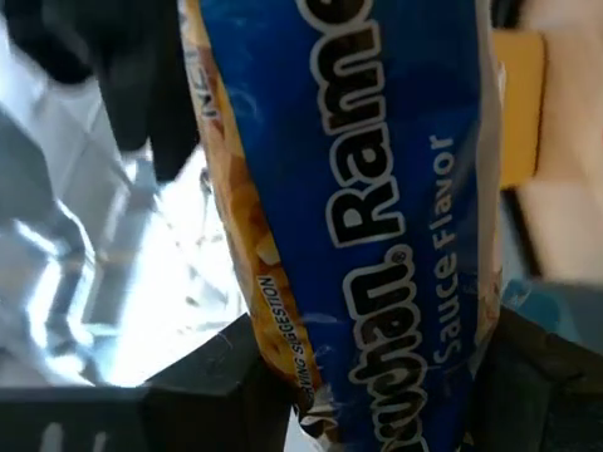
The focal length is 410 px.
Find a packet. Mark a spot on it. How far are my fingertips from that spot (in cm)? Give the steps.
Where the fingertips would meet: at (377, 301), depth ≈ 11.0 cm
Packet: at (343, 86), depth ≈ 5.1 cm
Ahead = object depth - fingertip depth = 5.1 - 11.0 = -5.9 cm
Right of the fingertips ≈ -1.0 cm
Down from the fingertips ≈ -3.7 cm
Straight-line distance = sqrt(ahead^2 + right^2 + down^2) = sqrt((-5.9)^2 + (-1.0)^2 + (-3.7)^2) = 7.0 cm
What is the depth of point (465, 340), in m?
0.071
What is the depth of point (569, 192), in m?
0.440
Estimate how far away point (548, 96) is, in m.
0.469
